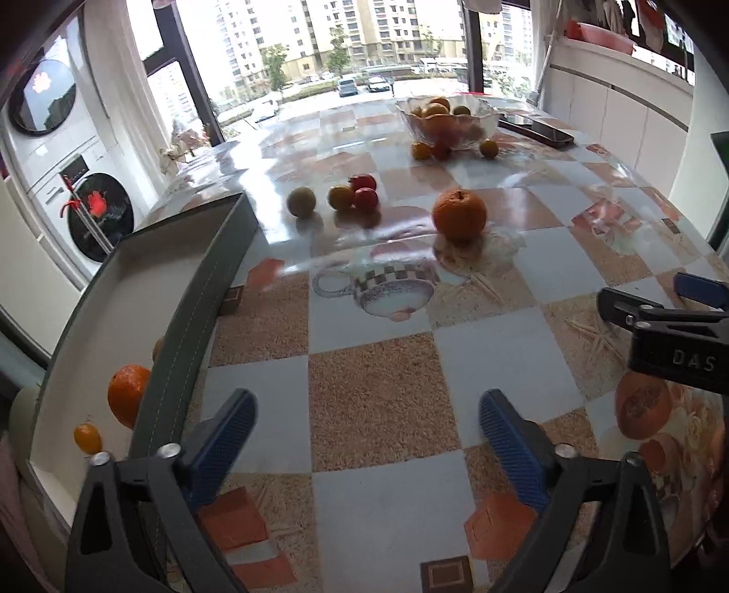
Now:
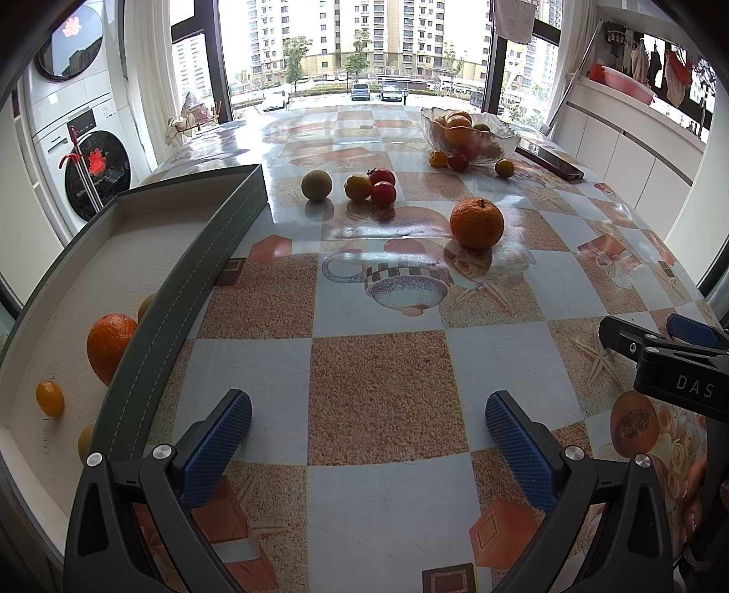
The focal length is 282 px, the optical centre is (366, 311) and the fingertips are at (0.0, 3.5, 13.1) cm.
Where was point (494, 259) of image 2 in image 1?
[481, 248]
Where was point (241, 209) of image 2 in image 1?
[233, 238]
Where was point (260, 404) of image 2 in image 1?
[267, 419]
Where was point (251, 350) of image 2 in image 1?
[255, 372]
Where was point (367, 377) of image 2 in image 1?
[359, 386]
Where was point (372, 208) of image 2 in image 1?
[358, 215]
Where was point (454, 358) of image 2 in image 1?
[443, 357]
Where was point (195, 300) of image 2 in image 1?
[201, 333]
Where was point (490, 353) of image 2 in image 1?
[480, 348]
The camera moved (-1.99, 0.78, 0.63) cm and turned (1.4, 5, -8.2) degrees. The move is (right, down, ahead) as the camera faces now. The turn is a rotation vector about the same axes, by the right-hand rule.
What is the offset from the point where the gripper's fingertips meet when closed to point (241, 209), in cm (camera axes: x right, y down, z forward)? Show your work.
Same point in image 1: (233, 238)
Lens distortion: large, but it has little effect on this depth
Without the rotation = (233, 238) rotated by (-1.4, -5, 8.2) degrees = (215, 222)
Parallax in x = 215 − 241 = -26 px
Pixels from centre = 215 − 366 = -151 px
Depth = (focal length × move right − pixels from centre × move ahead) / parallax = (282 × (-1.99) − (-151) × 0.63) / (-26) = (-561.18 − (-95.13)) / (-26) = -466.05 / (-26) = 17.9 cm
Right of the camera ≈ -9.1 cm
Down from the camera ≈ -7.4 cm
From the fingertips = (right, down, depth) − fingertips = (-9.1, -7.4, 17.9) − (0.0, 3.5, 13.1) = (-9.1, -10.9, 4.8) cm
Is that point where the fingertips would close? no
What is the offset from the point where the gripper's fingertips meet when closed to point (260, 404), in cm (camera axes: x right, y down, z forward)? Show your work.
Same point in image 1: (267, 419)
Lens distortion: too large to triangulate
Estimated depth ≈ 11.2 cm
Right of the camera ≈ -4.6 cm
Down from the camera ≈ 4.0 cm
From the fingertips = (right, down, depth) − fingertips = (-4.6, 4.0, 11.2) − (0.0, 3.5, 13.1) = (-4.6, 0.5, -1.9) cm
Is that point where the fingertips would close? maybe
